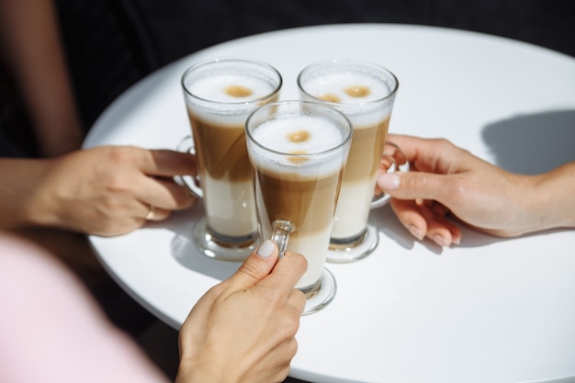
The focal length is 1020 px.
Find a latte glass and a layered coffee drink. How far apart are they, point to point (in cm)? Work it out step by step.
Latte glass: pixel (299, 184), depth ≈ 68.3 cm
Layered coffee drink: pixel (366, 140), depth ≈ 73.6 cm
Offset in the image plane ≈ 5.9 cm
Depth offset = 73.6 − 68.3 = 5.3 cm
Total distance = √(offset in the image plane² + depth offset²) = √(5.9² + 5.3²) = 7.9 cm
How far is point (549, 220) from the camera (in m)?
0.780
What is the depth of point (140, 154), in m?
0.785
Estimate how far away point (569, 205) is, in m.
0.781
